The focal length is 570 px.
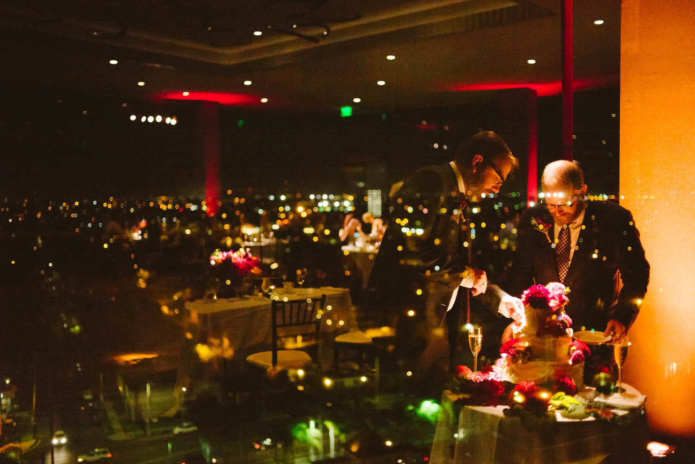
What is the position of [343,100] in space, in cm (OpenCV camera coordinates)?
(-8, -269, 1167)

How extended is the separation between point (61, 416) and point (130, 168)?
1229cm

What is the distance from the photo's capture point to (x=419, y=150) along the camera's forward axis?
1667cm

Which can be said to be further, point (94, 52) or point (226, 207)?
point (226, 207)

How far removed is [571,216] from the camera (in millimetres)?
2234

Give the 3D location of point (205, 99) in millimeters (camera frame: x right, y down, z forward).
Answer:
(-2835, -2650, 11398)

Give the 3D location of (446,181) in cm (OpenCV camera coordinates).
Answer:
(37, -19, 215)

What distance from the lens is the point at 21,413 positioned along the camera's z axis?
12.8 ft

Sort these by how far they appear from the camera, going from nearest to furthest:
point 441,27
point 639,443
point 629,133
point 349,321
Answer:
point 639,443, point 629,133, point 349,321, point 441,27

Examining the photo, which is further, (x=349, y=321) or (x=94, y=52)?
(x=94, y=52)

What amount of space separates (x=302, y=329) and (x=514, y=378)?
301 cm

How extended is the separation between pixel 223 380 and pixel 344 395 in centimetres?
100

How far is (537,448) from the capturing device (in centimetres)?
180

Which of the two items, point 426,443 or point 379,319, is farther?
point 379,319

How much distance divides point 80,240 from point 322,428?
10.7 meters

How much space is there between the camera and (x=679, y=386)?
2.86 meters

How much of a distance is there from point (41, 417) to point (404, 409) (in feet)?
8.03

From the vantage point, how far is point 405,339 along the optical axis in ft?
7.20

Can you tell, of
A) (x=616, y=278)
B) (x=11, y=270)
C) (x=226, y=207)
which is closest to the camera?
(x=616, y=278)

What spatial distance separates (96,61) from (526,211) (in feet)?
25.9

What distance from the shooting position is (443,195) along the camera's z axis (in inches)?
79.2

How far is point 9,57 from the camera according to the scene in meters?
8.44

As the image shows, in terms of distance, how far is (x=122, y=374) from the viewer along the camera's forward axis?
4.86 m
